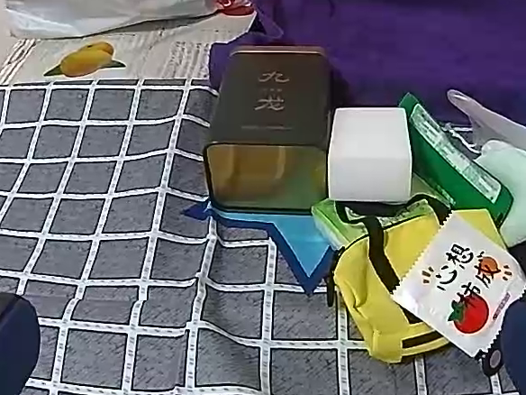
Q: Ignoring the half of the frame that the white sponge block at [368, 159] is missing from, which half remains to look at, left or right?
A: right
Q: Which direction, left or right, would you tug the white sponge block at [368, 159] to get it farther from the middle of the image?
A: right
